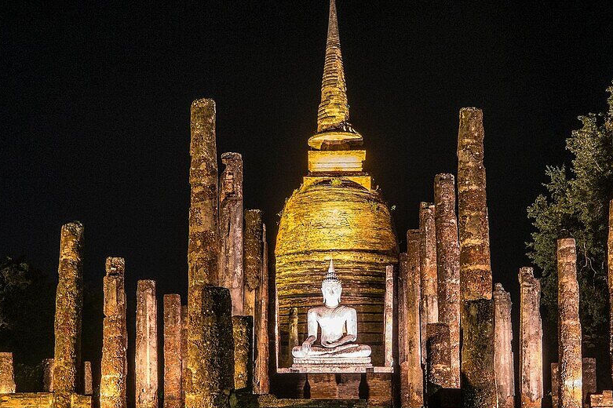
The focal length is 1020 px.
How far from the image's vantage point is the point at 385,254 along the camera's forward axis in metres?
28.7

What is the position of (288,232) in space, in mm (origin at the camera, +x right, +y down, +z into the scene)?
(-515, 820, 29272)

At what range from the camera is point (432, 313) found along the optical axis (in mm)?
19316

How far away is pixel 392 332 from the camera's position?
22849mm

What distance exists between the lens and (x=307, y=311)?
25635 millimetres

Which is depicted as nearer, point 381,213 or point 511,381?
point 511,381

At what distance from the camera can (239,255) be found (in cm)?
1972

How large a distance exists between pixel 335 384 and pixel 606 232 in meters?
7.88

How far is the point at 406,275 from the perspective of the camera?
77.8ft

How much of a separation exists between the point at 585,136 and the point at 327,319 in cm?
786

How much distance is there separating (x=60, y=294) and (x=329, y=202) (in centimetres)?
1264

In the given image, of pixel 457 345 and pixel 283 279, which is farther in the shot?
pixel 283 279

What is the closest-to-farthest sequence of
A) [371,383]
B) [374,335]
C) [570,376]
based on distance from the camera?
[570,376] → [371,383] → [374,335]

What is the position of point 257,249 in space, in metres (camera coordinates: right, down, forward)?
(-0.98, 0.93, 20.64)

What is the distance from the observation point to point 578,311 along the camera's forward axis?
17989mm

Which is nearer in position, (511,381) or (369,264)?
(511,381)

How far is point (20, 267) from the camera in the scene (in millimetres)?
28525

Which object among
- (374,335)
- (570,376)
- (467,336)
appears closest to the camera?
(467,336)

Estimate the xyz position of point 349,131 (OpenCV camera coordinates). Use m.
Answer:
(1.29, -2.17, 30.54)

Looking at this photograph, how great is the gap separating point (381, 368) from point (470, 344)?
311 inches

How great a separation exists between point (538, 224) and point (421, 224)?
20.8 feet

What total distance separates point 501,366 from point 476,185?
4.35m

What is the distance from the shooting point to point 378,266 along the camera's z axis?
93.0ft
